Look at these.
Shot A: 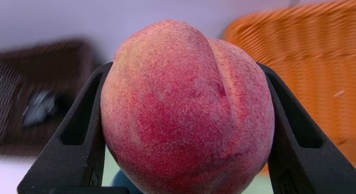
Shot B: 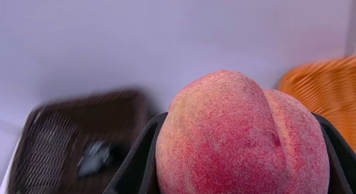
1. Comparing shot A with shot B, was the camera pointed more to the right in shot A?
yes
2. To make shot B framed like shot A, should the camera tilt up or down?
down
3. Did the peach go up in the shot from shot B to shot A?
yes
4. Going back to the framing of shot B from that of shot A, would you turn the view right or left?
left
